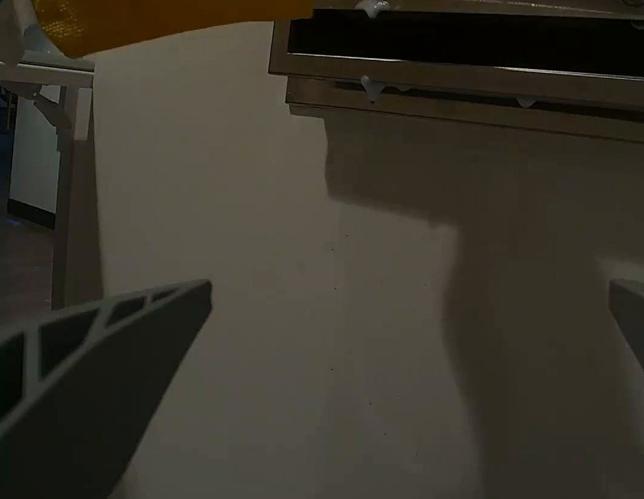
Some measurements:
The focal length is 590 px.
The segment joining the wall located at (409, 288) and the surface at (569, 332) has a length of 125 millimetres.
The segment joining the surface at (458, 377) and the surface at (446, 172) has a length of 153 millimetres.
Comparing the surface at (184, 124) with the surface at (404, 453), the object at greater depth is the surface at (184, 124).
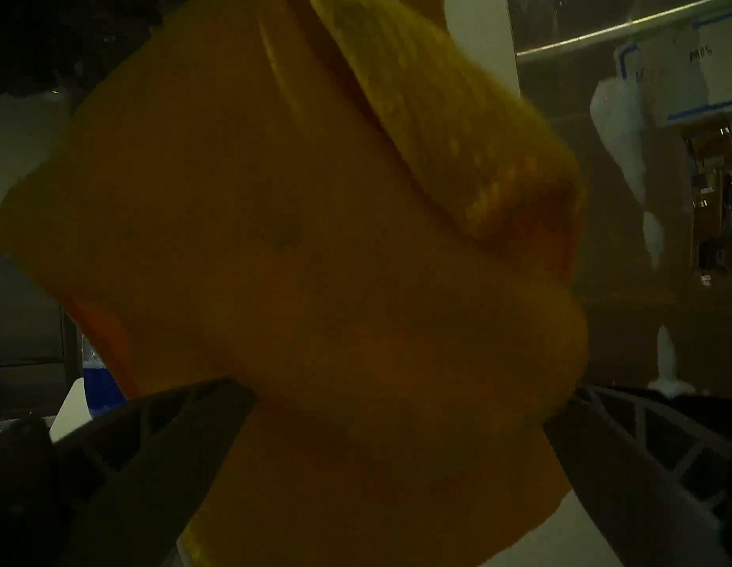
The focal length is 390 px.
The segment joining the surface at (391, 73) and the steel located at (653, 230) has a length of 211 millimetres.
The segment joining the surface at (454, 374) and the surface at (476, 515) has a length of 70 millimetres.
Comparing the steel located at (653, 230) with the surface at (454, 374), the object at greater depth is the steel located at (653, 230).
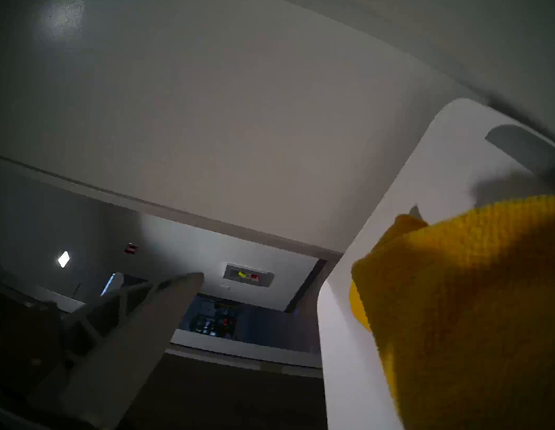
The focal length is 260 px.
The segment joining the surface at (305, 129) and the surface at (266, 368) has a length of 1223 millimetres.
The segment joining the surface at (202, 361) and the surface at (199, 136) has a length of 1117 millimetres.
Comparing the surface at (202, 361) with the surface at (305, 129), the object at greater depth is the surface at (202, 361).
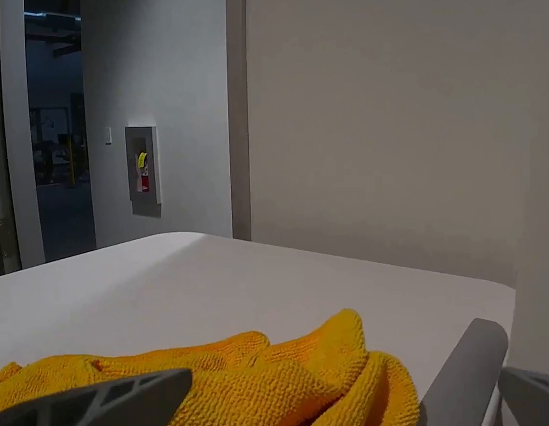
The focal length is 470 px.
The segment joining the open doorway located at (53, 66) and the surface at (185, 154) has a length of 1892 millimetres.
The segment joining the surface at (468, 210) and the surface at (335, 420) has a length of 414 millimetres.
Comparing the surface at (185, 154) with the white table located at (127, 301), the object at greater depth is the surface at (185, 154).
